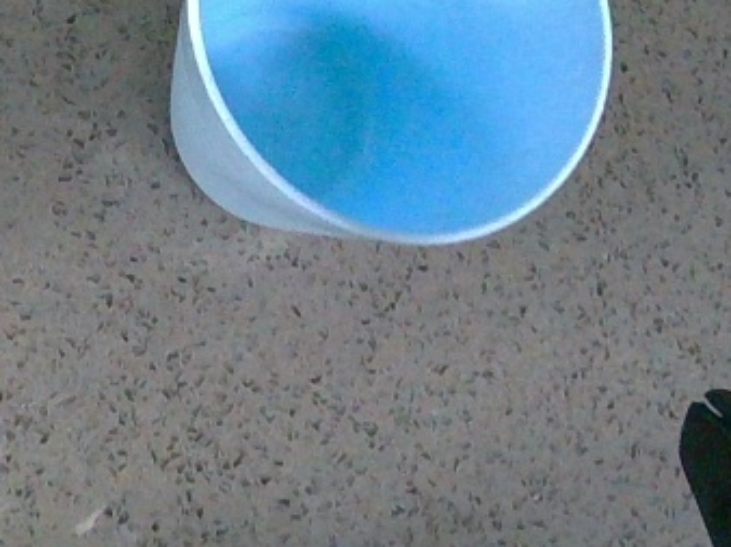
**Question:** What's the distance to the point at (338, 167) from the camera position?
**Answer:** 22.1 centimetres.

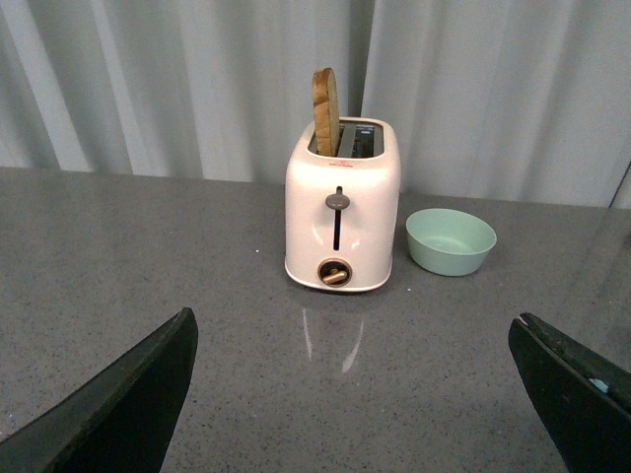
**Question:** What's the distance to the point at (44, 387) from the camera position?
**Answer:** 35.9 centimetres.

